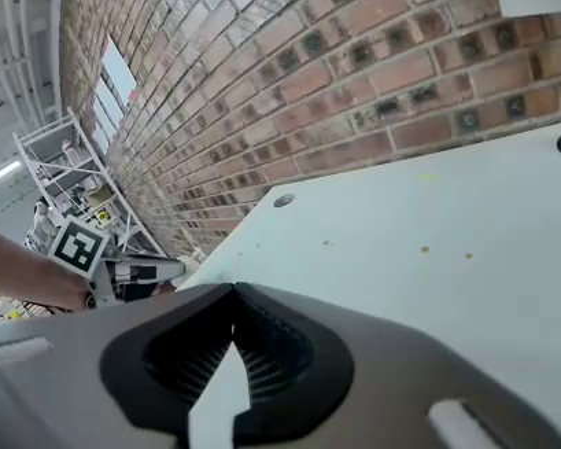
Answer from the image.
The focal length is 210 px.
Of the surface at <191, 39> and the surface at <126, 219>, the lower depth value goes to the surface at <191, 39>.
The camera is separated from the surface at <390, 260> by 255 millimeters.
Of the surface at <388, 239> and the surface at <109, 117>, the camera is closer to the surface at <388, 239>.
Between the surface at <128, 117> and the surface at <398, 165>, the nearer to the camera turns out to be the surface at <398, 165>.
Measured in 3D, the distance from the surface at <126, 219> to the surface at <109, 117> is 1384 millimeters.
